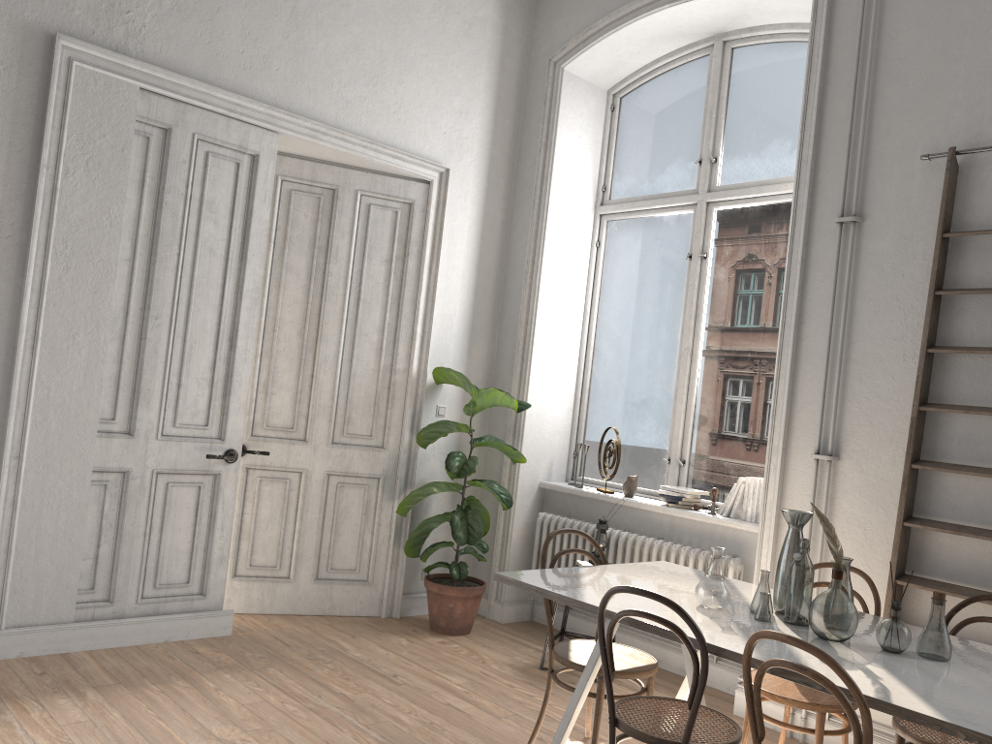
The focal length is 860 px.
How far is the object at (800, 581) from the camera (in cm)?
306.2
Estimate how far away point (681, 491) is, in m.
5.14
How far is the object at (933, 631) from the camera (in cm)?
278.0
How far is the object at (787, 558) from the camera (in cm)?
321.2
